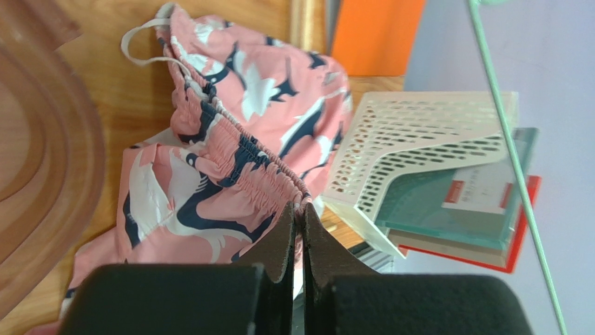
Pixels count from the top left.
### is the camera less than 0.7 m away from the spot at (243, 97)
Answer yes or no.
Yes

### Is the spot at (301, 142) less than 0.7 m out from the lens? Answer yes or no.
Yes

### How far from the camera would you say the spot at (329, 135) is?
Close to 0.484 m.

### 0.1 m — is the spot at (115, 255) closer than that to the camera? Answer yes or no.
No

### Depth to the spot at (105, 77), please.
Somewhere near 0.299 m.

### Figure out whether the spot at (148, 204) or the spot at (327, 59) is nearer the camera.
The spot at (148, 204) sits closer.

